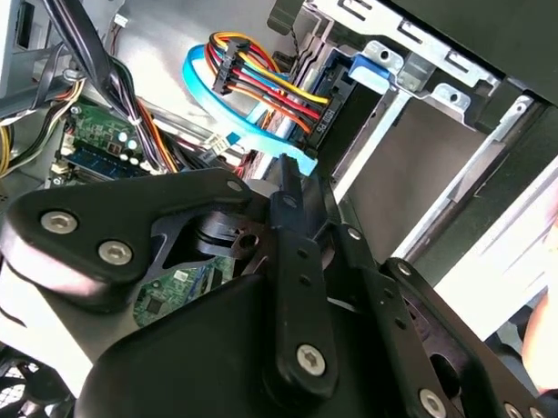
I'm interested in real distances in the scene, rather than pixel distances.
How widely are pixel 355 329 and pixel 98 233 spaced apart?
6.2 cm

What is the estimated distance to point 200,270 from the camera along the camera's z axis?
0.366 m

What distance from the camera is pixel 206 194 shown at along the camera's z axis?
3.93 inches

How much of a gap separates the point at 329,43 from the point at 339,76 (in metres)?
0.023

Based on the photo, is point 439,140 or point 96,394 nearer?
point 96,394

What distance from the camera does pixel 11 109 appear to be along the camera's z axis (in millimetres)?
212

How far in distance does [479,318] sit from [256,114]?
36.7cm

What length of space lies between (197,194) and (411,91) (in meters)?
0.107

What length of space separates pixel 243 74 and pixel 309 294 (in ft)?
0.365

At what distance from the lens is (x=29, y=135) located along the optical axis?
1.016 ft

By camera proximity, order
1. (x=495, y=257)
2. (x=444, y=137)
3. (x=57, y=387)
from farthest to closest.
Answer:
(x=495, y=257) > (x=57, y=387) > (x=444, y=137)

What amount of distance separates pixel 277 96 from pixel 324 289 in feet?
0.327

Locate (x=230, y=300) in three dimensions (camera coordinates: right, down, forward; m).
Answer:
(-0.011, 0.020, 0.079)

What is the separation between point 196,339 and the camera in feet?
0.219

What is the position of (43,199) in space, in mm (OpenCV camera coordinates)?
(-48, -2, 72)

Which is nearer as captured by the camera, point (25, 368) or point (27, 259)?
point (27, 259)

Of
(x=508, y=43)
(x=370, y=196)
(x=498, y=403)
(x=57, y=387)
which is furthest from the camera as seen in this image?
(x=57, y=387)

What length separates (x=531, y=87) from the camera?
0.448 feet

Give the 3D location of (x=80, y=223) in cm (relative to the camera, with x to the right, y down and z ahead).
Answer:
(-4.0, 0.3, 7.1)

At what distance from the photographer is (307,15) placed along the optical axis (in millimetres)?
265

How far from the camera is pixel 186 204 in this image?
0.303 feet

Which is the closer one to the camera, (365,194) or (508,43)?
(508,43)

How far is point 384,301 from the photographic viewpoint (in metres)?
0.091
